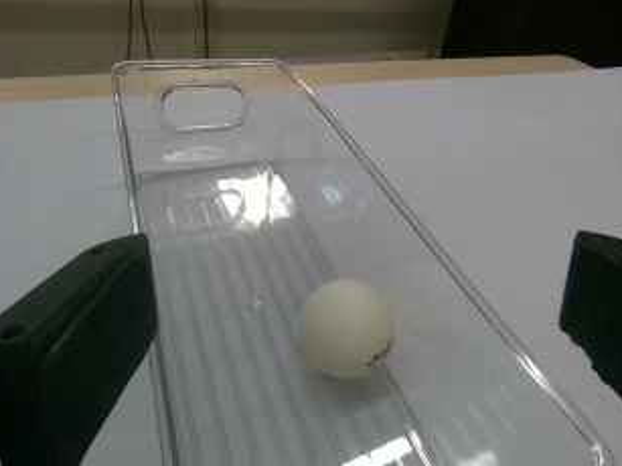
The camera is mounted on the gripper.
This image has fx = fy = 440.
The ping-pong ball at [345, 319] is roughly 4 cm across.
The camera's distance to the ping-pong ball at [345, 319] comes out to 17 cm.
